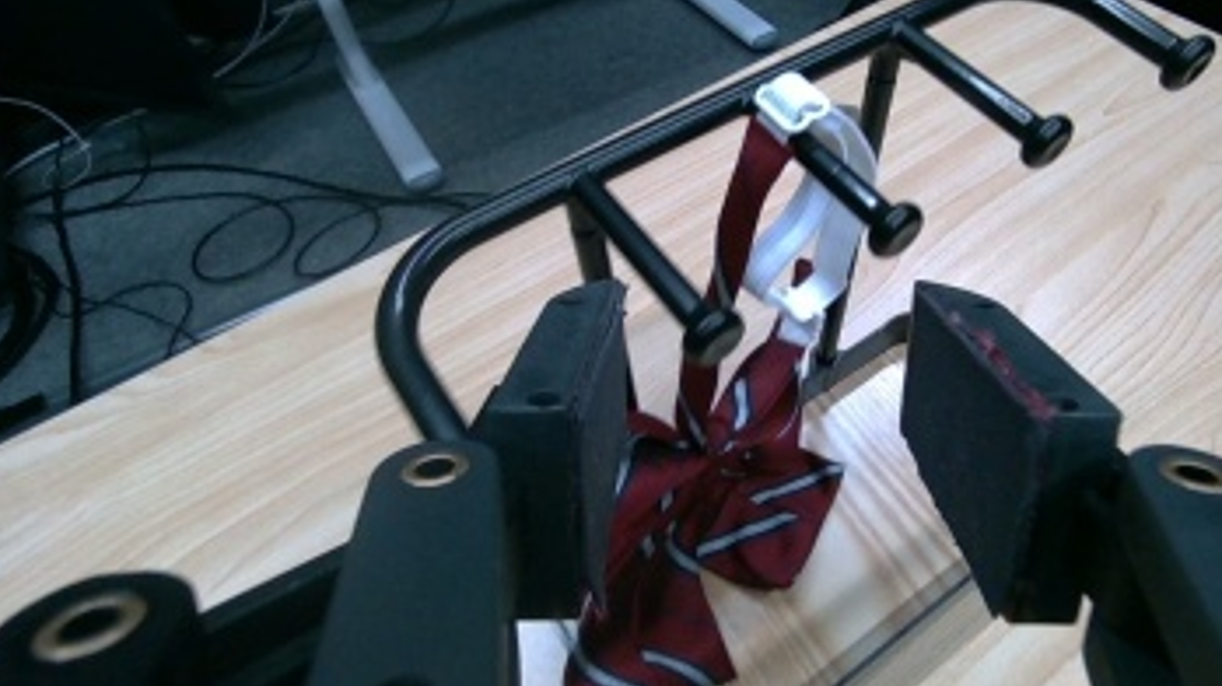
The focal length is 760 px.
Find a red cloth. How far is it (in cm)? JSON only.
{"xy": [639, 663], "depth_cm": 24.5}
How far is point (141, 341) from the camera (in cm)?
117.0
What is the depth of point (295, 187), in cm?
136.6
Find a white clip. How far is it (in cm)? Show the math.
Location: (793, 103)
Opposite edges: (762, 121), (814, 87)
Size in the image = √((814 − 762)² + (121 − 87)²) = 62 px
Actual size ≈ 1.3 cm
Distance = focal length × actual size ÷ size in the image = 760 × 1.3 ÷ 62 = 15.9 cm
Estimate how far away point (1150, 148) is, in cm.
42.3
